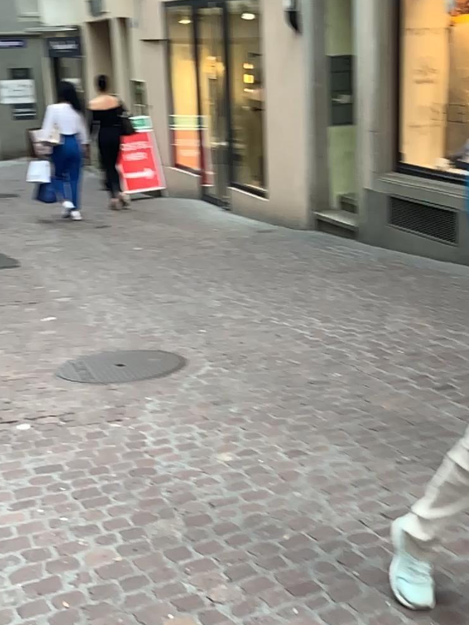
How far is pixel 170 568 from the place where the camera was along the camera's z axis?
3.07m

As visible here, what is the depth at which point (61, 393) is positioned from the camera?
4891 mm

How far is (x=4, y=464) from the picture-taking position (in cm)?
401

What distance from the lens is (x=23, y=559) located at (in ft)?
10.4

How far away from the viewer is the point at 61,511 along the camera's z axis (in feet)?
11.6

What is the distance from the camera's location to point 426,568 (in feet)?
9.33

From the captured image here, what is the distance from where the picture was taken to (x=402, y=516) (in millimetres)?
2955

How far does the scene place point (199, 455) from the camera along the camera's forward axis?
13.2 feet

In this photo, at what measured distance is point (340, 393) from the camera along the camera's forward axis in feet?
15.4
